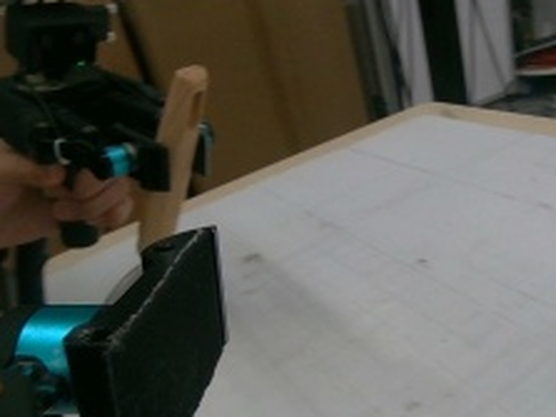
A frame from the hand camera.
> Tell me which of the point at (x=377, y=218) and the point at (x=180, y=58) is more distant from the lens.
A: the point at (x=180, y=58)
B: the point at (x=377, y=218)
A
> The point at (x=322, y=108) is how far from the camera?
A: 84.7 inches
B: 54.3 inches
A
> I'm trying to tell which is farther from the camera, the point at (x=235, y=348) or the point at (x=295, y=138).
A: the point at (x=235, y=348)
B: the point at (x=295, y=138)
B
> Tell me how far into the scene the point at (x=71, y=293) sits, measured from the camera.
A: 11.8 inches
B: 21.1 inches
B
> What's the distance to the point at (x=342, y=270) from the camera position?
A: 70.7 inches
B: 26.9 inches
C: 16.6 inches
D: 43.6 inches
C
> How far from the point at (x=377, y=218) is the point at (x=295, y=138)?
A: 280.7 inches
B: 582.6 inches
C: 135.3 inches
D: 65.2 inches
D
